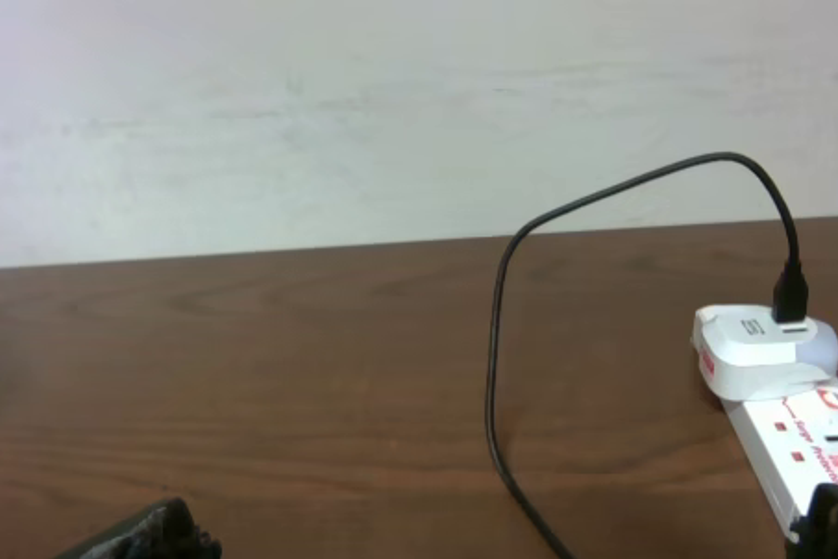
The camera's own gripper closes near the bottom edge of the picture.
> Fingertips: closer than 21 inches to the black plug? Answer yes or no.
Yes.
